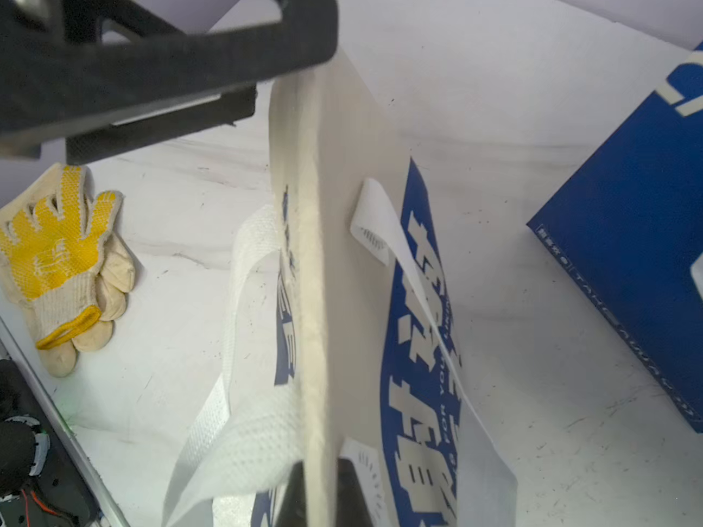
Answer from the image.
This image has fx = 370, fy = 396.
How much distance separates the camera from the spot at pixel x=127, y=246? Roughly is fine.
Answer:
approximately 41cm
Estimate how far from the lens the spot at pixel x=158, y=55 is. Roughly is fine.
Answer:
approximately 7cm
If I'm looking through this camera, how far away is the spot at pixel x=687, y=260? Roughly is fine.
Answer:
approximately 24cm
